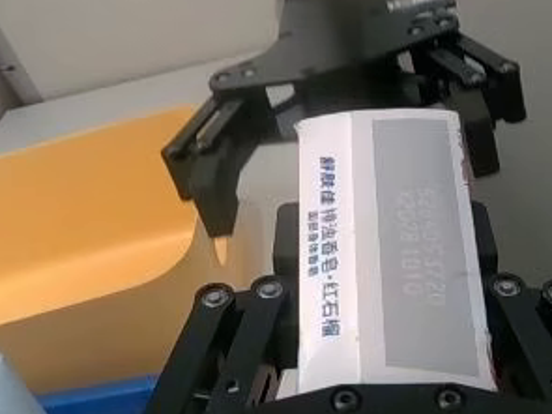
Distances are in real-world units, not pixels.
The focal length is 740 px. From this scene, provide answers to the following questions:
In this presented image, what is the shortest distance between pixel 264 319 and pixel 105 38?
2.480ft

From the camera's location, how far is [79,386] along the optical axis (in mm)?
445

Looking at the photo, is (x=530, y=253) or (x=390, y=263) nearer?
(x=390, y=263)

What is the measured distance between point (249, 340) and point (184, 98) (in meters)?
0.69

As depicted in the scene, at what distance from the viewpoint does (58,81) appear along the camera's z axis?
886 millimetres

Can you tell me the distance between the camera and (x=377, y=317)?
14.2 cm

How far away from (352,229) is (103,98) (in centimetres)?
75.6

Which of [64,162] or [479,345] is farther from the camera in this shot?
[64,162]

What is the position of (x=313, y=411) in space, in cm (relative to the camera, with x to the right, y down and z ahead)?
(0.6, 3.2, 11.7)

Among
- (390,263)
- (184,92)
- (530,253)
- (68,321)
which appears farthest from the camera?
(530,253)

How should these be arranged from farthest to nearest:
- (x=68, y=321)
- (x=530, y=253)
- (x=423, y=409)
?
1. (x=530, y=253)
2. (x=68, y=321)
3. (x=423, y=409)

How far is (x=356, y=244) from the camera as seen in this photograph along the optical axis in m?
0.15

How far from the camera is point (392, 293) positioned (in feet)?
0.47

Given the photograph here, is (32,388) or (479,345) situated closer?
(479,345)

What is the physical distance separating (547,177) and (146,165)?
0.62 meters

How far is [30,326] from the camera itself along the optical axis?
41.3 cm

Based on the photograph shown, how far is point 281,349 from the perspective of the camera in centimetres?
14.7

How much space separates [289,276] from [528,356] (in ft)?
0.17

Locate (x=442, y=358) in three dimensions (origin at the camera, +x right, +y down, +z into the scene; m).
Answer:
(0.031, 0.028, 0.135)

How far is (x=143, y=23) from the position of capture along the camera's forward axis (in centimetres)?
83.2

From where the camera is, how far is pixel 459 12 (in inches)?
32.08

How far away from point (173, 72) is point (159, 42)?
0.04 meters

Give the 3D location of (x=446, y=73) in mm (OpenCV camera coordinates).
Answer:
(56, -43, 234)
